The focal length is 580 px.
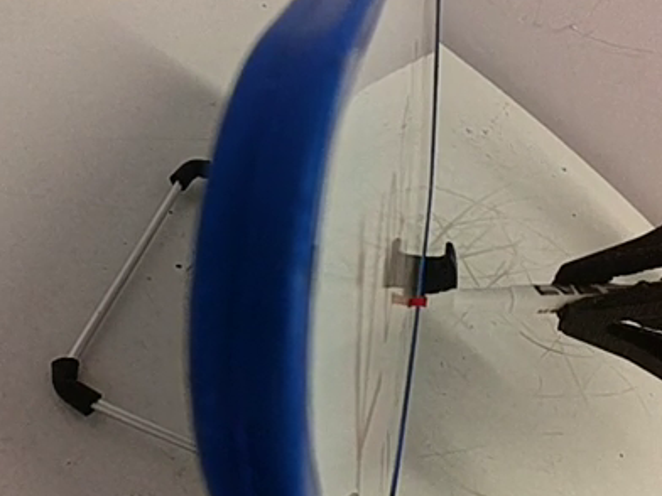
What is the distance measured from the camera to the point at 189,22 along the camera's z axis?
442mm

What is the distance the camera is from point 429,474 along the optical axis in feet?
0.865

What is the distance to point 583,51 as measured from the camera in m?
0.602

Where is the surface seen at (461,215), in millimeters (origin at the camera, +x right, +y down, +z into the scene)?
(98, -25, 425)

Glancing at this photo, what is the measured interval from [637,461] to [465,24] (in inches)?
21.04

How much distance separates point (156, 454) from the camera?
21.5cm

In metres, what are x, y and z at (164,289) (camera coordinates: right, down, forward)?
(-0.080, 0.020, 0.269)

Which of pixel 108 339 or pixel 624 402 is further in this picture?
pixel 624 402

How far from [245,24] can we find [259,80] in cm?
47.6

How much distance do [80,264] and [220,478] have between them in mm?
239

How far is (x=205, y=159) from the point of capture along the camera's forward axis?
1.108ft

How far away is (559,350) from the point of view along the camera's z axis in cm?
37.3

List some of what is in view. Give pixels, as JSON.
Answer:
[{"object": "wire stand", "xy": [124, 274]}]

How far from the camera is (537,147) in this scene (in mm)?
584

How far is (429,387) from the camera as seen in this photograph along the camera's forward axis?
0.301 meters

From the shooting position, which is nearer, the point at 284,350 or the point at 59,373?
the point at 284,350

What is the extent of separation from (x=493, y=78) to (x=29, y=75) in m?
0.534

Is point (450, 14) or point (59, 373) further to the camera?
point (450, 14)
